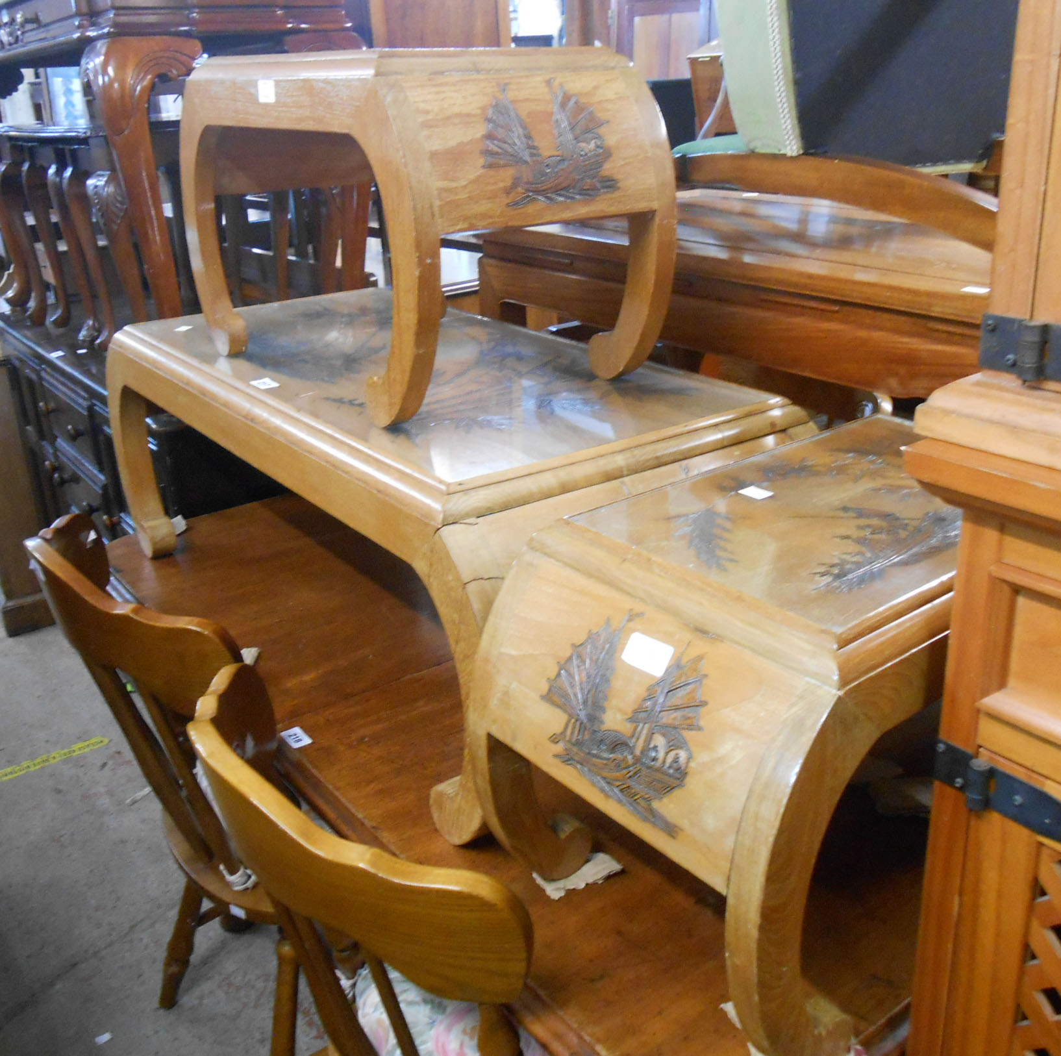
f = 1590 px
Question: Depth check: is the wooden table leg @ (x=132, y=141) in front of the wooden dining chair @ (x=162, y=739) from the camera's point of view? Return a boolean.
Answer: false

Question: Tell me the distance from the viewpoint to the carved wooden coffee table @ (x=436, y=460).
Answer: 166 centimeters

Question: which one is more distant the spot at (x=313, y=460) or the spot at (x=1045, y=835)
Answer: the spot at (x=313, y=460)

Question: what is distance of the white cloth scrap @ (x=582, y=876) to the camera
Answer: 163 centimeters

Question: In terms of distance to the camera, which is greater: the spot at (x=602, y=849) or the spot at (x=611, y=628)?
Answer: the spot at (x=602, y=849)

